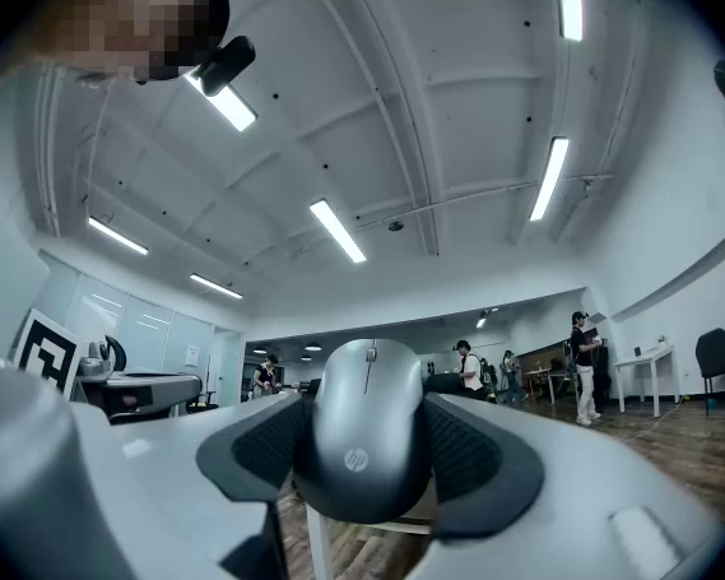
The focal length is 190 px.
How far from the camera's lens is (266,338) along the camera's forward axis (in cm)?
490.0

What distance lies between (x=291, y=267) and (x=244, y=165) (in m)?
2.673

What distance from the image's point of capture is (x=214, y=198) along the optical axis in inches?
104.58

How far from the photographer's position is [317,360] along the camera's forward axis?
231.49 inches

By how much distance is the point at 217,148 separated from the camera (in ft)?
6.416

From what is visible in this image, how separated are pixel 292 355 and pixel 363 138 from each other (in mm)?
6258

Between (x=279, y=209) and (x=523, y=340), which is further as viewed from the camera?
(x=523, y=340)

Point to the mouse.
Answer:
(366, 432)

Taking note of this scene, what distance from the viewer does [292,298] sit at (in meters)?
4.968

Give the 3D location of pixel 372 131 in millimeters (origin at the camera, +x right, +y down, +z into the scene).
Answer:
(119, -1893, 1953)

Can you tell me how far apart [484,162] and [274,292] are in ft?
18.507

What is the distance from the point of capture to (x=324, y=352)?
5.914m

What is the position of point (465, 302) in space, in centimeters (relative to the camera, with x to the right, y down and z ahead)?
(189.4, 22.2, 327.6)

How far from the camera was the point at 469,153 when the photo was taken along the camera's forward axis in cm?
203.7

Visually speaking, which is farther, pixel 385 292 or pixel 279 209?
pixel 385 292

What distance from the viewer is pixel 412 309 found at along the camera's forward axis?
3.642m

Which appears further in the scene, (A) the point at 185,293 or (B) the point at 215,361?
(B) the point at 215,361

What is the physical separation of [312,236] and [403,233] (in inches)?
70.15
